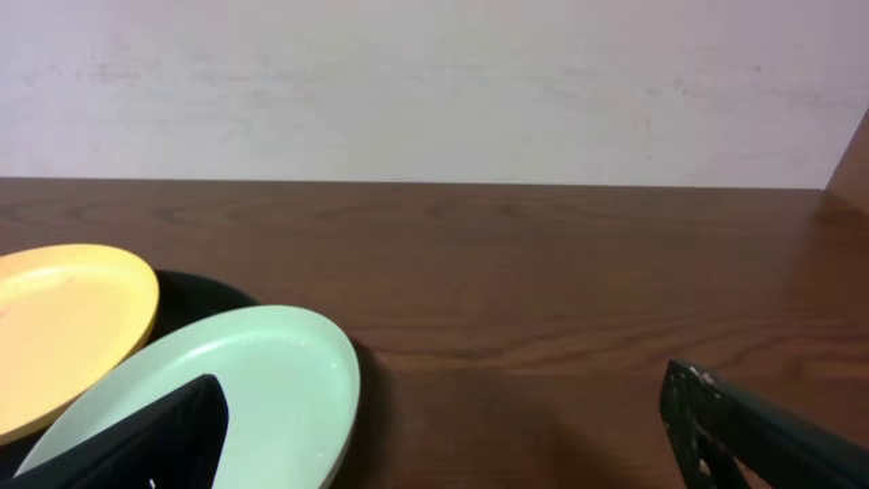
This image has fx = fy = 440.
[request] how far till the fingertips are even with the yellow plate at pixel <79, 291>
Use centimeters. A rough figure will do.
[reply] 24
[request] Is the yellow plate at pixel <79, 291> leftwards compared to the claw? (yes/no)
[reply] Yes.
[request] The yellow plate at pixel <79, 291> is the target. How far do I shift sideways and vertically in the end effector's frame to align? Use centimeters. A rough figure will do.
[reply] left 29; down 11
